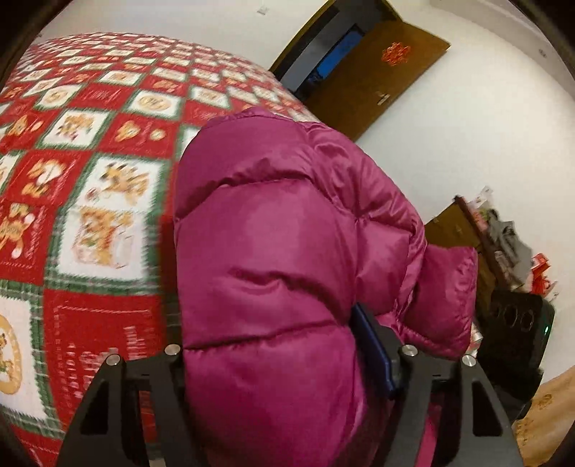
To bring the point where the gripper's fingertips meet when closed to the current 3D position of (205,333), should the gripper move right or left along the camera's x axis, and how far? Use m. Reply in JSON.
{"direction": "left", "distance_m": 0.032}

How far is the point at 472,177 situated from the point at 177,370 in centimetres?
198.0

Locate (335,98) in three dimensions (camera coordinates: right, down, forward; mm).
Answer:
(510, -1666, 2031)

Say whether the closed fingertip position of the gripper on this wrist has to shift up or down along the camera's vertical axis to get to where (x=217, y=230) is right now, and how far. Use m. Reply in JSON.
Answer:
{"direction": "up", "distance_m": 0.042}

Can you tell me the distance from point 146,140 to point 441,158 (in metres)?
1.983

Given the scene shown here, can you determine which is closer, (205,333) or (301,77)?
(205,333)

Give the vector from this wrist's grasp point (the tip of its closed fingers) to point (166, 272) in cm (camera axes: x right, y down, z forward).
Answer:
(-9.8, -1.5, 2.6)

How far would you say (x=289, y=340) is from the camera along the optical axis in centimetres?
7.3

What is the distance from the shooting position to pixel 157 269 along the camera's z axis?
153mm

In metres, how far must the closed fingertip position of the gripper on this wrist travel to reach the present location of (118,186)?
0.196

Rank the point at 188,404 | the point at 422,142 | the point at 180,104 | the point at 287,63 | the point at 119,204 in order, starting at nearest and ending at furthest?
the point at 188,404 → the point at 119,204 → the point at 180,104 → the point at 422,142 → the point at 287,63

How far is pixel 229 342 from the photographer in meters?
0.073

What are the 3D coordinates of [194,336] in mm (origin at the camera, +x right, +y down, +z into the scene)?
(-37, 35, 76)

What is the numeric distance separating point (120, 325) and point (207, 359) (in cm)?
9.7

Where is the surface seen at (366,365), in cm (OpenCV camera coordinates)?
(3.6, 5.6, 9.0)

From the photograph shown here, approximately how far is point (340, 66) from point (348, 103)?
578mm

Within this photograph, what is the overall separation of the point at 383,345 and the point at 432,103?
2244 millimetres

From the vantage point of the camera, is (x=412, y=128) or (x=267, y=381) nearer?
(x=267, y=381)

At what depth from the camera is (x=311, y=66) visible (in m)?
2.239

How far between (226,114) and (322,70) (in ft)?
8.577

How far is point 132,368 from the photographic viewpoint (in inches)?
2.62

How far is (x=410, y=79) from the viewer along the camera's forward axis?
139.3cm

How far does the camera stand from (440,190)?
1.474 metres

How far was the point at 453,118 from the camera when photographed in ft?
4.116

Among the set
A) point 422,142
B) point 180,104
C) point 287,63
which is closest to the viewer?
point 180,104

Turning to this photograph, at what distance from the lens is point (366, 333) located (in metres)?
0.095
